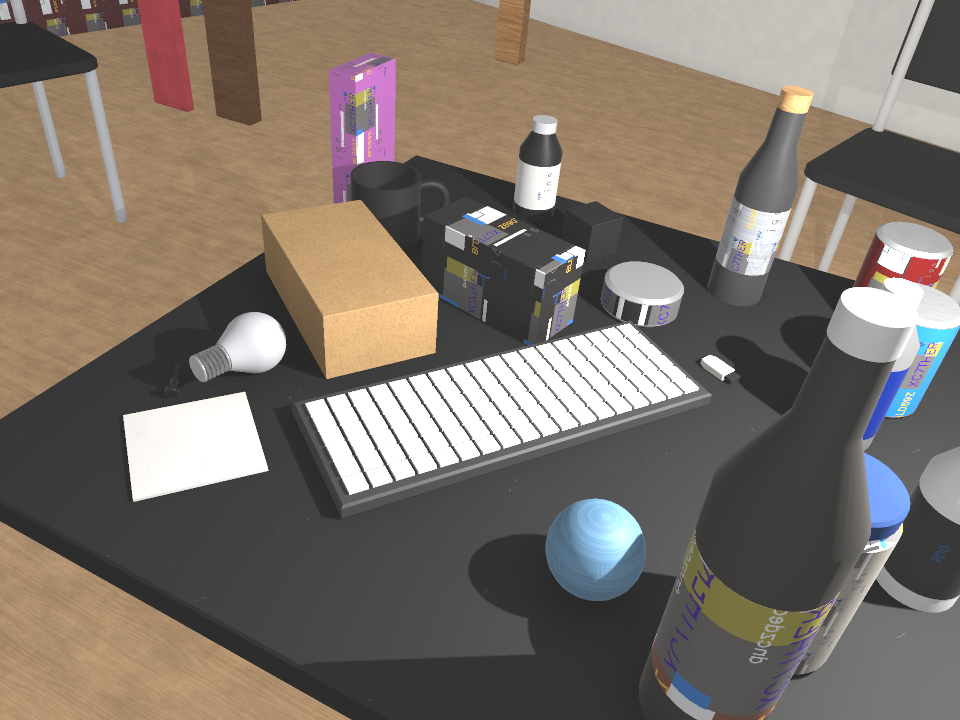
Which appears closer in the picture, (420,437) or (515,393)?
(420,437)

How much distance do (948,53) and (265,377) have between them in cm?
189.9

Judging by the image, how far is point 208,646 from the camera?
1.254 m

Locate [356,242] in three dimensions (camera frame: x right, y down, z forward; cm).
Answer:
(-12.4, -11.8, 79.4)

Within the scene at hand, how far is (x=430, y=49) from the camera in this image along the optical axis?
3857 mm

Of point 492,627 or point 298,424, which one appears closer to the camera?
point 492,627

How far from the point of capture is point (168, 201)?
2.418m

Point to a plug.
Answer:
[719,369]

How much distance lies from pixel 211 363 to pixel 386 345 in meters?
0.155

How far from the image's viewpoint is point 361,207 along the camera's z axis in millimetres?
855

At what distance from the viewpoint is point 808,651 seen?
50.2 centimetres

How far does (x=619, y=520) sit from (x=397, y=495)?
17.7 centimetres

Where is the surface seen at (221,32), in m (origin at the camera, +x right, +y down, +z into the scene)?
(-0.902, -1.142, 2.767)

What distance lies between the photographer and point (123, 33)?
3.687m

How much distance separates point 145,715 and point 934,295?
115.7cm

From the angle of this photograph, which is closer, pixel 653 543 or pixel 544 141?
pixel 653 543

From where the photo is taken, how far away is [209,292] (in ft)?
2.715

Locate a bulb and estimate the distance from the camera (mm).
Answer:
(242, 348), 691 mm

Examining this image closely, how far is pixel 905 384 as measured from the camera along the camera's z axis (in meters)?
0.719
